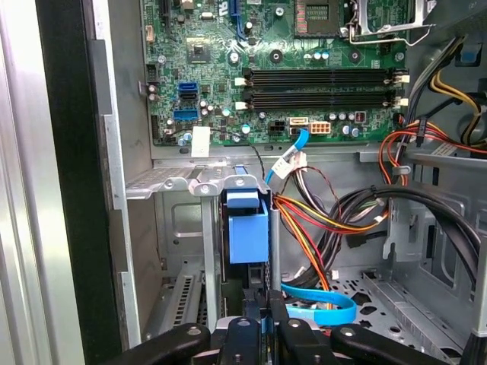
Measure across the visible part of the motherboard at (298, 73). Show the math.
Real span ≈ 23.7 cm
Endpoints: (146, 73), (406, 73)
Span in the image = 406 − 146 = 260 px
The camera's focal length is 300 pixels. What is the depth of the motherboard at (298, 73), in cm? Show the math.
Distance from the camera = focal length × real span ÷ span in the image = 300 × 23.7 ÷ 260 = 27.3 cm
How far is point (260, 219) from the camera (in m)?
0.159
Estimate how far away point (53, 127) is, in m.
0.130
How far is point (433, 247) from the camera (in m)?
0.324
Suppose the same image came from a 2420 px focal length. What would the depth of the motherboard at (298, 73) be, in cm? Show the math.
Distance from the camera = focal length × real span ÷ span in the image = 2420 × 23.7 ÷ 260 = 220.6 cm
